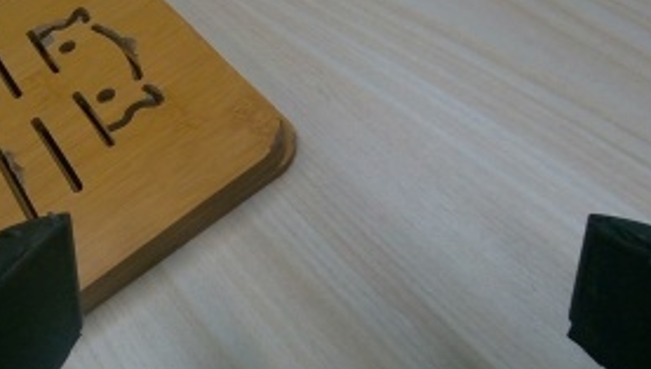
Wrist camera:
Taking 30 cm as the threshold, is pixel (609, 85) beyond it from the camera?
no
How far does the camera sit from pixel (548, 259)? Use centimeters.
13.4 cm
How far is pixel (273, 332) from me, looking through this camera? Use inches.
5.1 in
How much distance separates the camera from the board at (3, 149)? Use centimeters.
15.2 cm
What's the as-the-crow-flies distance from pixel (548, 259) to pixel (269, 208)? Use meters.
0.075 m
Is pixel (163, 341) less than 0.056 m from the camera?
no
